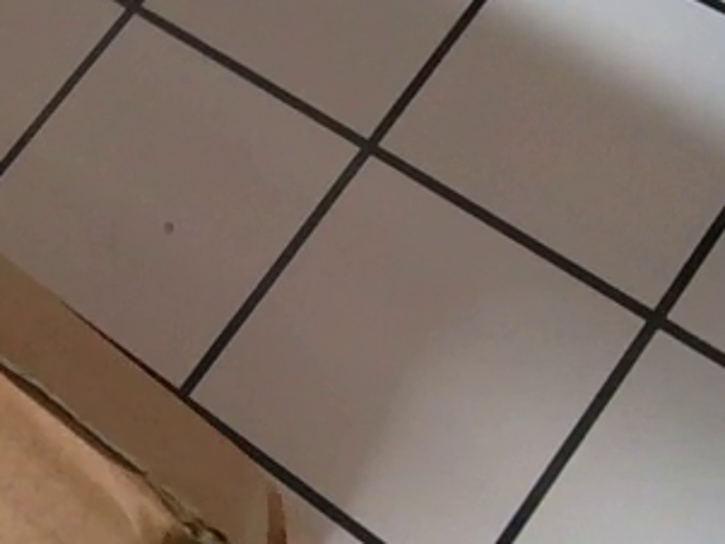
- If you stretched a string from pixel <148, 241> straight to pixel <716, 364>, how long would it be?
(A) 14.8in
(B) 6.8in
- B
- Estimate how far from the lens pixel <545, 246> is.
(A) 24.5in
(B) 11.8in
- B
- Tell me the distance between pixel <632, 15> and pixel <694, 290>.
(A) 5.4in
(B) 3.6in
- B
